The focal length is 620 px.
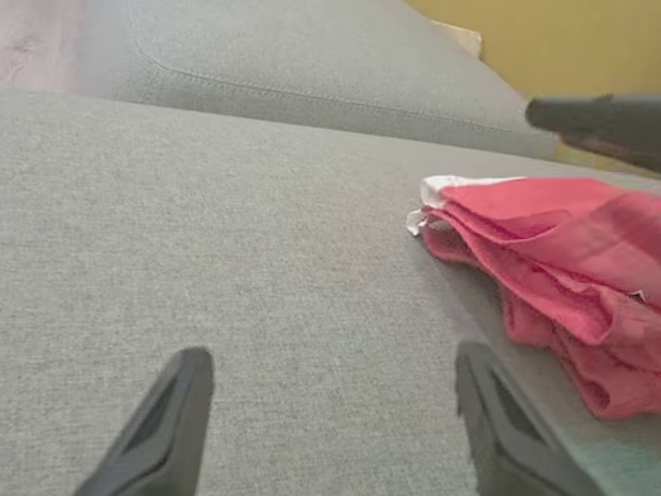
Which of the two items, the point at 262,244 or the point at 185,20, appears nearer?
the point at 262,244

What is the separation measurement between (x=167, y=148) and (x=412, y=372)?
20.4 centimetres

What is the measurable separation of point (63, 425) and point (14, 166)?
165 mm

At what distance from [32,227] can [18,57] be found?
1.353 metres

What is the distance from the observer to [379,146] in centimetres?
47.1

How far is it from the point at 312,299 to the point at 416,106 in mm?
497

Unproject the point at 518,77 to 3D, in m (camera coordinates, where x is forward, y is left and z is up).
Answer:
(0.991, -0.295, 0.265)

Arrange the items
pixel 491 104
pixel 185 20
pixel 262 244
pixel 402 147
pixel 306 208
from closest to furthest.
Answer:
pixel 262 244, pixel 306 208, pixel 402 147, pixel 185 20, pixel 491 104

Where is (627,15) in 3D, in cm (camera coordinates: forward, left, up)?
(80.9, -37.9, 29.5)

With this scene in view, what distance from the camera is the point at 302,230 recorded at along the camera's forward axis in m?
0.321

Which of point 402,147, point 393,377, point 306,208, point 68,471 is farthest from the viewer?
point 402,147

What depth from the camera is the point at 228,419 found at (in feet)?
0.689

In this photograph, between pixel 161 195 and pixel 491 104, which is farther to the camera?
pixel 491 104

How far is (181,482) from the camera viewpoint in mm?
82

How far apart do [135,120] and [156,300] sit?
0.620 feet

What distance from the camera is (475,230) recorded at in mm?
292

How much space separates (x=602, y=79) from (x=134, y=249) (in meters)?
0.747

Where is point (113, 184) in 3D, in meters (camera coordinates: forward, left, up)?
(0.314, 0.109, 0.032)

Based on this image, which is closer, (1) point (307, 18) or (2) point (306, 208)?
(2) point (306, 208)

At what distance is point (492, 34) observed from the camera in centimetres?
107.2

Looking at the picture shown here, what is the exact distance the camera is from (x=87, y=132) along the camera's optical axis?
0.364 meters

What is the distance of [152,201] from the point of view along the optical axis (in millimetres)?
308

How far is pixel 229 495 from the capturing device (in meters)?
0.188
